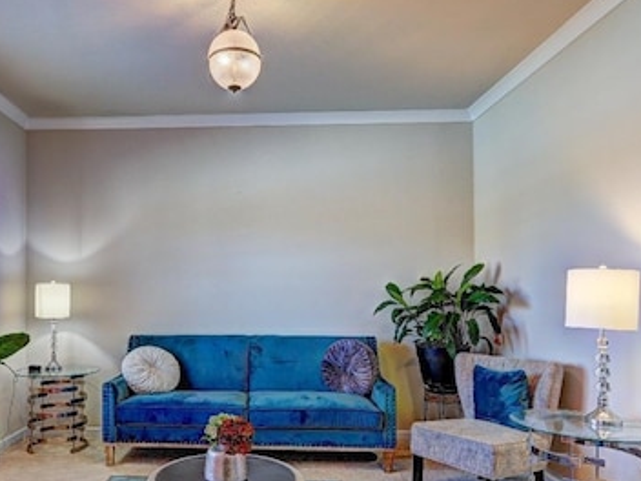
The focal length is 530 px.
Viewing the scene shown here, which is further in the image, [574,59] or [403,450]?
[403,450]

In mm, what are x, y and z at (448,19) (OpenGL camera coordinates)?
(710, 1279, -3443)

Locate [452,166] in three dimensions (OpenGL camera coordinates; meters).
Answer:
(1.11, 0.63, -5.07)

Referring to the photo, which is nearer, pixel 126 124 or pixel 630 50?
pixel 630 50

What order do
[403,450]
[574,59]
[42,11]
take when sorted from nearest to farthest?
[42,11] → [574,59] → [403,450]

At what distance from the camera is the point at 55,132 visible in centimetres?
471

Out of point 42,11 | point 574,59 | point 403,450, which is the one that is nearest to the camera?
point 42,11

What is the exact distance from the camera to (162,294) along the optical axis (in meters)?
4.66

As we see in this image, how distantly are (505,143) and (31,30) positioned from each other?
3.50 meters

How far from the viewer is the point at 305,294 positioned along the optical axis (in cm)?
481

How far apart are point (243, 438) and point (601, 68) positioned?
2876mm

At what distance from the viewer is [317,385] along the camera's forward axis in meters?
4.43

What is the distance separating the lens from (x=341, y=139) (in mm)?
4991

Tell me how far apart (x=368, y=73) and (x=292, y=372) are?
2.41 m

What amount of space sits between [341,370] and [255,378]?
2.35 ft

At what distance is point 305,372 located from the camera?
4446mm

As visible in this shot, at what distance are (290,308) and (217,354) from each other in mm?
791

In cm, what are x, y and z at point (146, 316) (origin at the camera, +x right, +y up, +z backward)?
(-160, -69, -461)

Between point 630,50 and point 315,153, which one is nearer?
point 630,50

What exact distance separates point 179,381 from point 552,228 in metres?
2.97

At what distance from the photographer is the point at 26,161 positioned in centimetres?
462

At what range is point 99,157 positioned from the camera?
4.72 m

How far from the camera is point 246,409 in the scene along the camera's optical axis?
3815 millimetres
